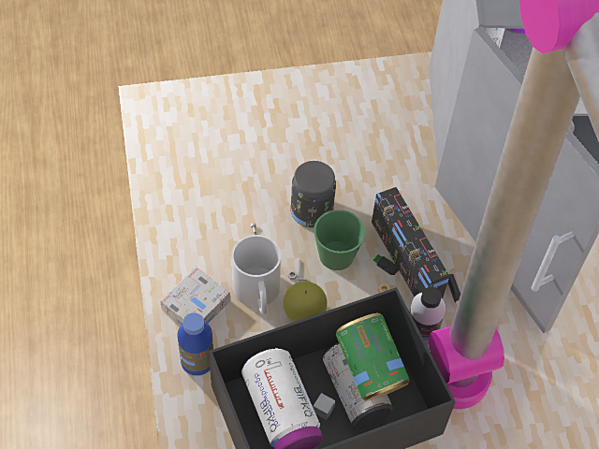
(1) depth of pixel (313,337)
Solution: 1.63 meters
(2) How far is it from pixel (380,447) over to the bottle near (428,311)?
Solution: 0.22 meters
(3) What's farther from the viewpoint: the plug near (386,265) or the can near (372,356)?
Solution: The plug
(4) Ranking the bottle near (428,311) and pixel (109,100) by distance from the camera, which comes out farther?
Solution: Pixel (109,100)
